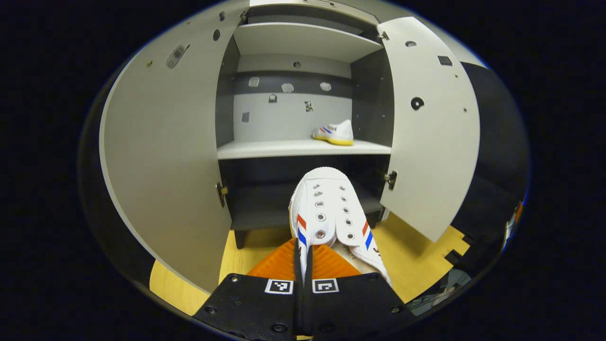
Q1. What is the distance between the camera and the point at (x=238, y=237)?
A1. I'd say 36.2 cm.

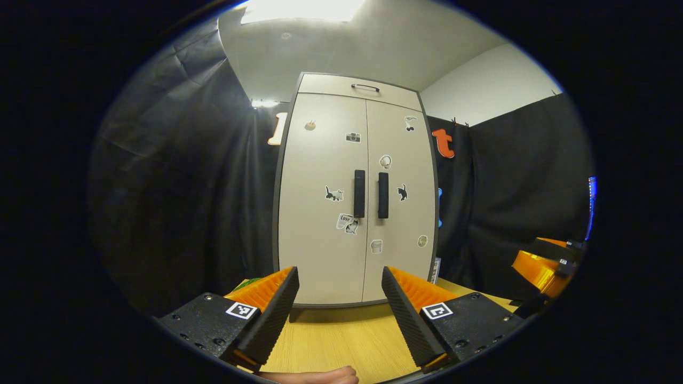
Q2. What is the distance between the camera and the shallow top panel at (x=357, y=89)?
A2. I'd say 53.1 cm.

